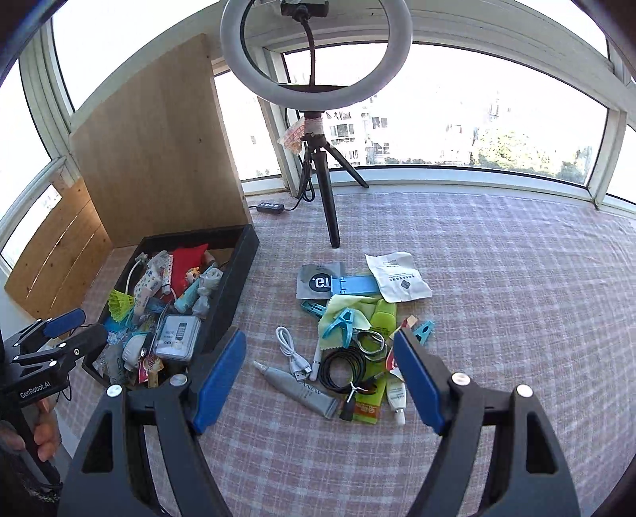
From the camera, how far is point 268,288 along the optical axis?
38.1 centimetres

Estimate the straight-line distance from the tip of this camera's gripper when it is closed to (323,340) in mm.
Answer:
162

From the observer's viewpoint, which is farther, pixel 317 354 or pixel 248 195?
pixel 248 195

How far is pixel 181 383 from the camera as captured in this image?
68mm

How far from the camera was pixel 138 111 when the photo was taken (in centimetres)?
31.9

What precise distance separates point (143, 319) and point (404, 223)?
0.502 m

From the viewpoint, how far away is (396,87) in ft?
1.195

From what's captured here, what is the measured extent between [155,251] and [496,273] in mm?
701

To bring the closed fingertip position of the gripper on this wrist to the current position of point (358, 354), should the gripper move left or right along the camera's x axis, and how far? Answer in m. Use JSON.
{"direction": "right", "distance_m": 0.045}

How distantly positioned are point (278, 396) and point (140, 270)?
0.415 metres

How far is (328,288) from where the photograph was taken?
344 millimetres

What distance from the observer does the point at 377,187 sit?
0.495 meters

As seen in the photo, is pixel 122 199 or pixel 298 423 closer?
pixel 298 423

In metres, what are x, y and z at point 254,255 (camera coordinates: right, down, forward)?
(-0.116, -0.019, 0.433)

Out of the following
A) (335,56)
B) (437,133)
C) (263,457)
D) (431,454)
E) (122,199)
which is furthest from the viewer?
(122,199)

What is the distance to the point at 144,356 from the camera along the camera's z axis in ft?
0.934

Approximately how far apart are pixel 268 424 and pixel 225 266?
26.4 cm

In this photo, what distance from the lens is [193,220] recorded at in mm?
475

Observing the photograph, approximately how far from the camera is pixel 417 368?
0.083 metres

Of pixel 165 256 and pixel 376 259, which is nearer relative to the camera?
pixel 376 259

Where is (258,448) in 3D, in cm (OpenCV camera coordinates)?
(-7.3, 22.1, 22.9)

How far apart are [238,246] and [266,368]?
0.653 feet

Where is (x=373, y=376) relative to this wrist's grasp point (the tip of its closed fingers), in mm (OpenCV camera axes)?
(60, 86, 118)

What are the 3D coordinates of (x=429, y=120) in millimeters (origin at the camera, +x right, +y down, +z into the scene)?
(229, -298, 402)

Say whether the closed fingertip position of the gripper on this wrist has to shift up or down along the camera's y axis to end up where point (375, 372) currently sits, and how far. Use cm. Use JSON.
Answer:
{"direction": "down", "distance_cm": 8.6}

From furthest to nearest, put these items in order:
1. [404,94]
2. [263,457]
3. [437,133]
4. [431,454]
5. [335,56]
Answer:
[437,133] → [404,94] → [335,56] → [263,457] → [431,454]

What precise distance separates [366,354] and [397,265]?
156 mm
